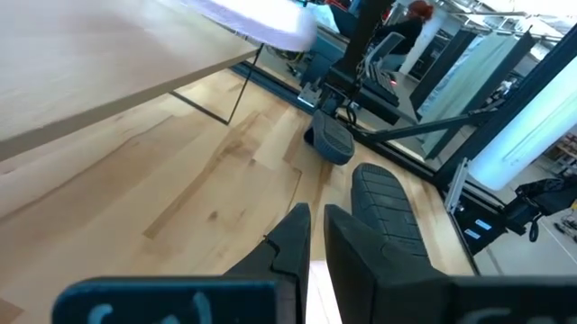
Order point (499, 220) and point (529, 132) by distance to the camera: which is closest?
Point (499, 220)

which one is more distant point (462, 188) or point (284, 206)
Point (462, 188)

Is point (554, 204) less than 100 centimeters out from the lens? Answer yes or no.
Yes

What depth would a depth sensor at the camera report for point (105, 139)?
36.0 centimeters

